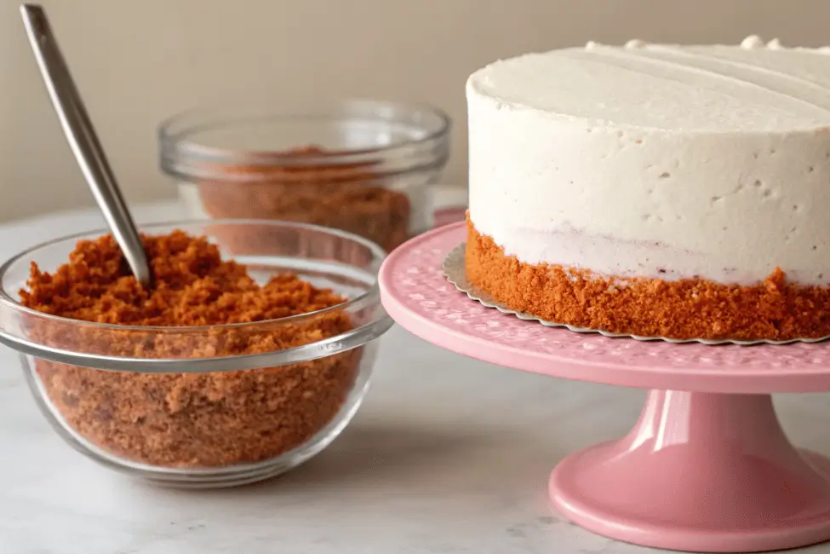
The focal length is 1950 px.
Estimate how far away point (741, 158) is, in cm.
72.2
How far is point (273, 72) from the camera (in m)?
1.409
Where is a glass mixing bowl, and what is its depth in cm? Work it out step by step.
Position in the image: (311, 164)
Opposite edges: (160, 157), (440, 170)
Apparent span = sqrt((440 - 160)^2 + (170 - 157)^2) = 280 px
Real span: about 16.1 cm
Depth = focal length * real span / apparent span = 1950 * 16.1 / 280 = 112.1 cm
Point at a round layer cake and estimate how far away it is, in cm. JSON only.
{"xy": [715, 188], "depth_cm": 72.7}
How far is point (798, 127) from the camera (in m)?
0.724
